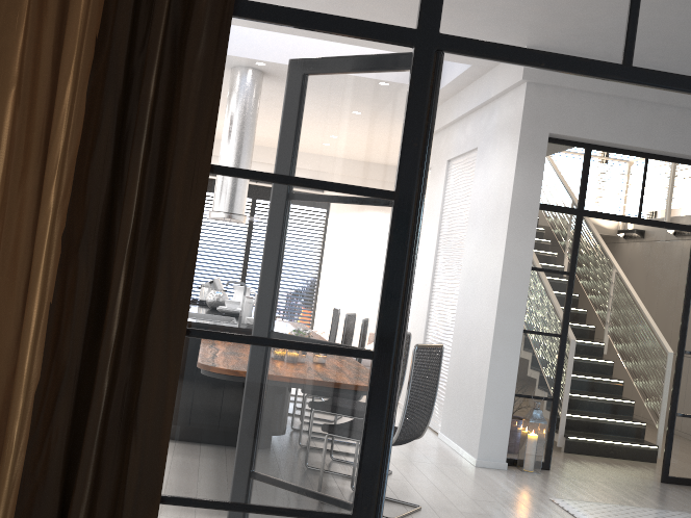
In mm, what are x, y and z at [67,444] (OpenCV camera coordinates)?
(-752, 502, 2479)

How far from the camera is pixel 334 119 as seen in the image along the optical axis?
2925mm

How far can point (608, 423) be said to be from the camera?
8.96 meters

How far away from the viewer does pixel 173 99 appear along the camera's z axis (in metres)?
2.52

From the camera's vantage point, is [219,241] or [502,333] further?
[502,333]

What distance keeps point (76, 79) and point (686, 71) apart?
77.2 inches

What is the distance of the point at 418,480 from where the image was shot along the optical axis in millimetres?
6473

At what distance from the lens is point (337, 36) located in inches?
115

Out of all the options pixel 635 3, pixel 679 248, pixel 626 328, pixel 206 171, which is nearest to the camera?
pixel 206 171

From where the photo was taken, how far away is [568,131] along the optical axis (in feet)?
24.3

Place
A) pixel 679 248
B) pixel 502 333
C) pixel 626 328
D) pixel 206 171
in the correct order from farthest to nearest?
pixel 679 248 → pixel 626 328 → pixel 502 333 → pixel 206 171

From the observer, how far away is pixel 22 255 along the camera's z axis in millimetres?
2491

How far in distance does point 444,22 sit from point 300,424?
1367 mm

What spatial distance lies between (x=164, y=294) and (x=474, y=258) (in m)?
5.92

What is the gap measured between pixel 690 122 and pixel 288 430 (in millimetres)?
5760

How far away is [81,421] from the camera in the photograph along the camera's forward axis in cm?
252

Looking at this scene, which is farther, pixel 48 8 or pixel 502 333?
pixel 502 333

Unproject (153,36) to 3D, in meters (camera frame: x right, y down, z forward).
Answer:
(-0.52, -0.60, 2.49)

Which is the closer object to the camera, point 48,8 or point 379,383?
point 48,8

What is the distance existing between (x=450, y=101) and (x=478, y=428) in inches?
148

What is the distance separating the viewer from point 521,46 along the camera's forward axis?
9.88 ft

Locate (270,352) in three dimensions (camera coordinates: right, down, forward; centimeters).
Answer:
(-24, 29, 289)

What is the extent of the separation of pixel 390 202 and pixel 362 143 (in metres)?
0.21
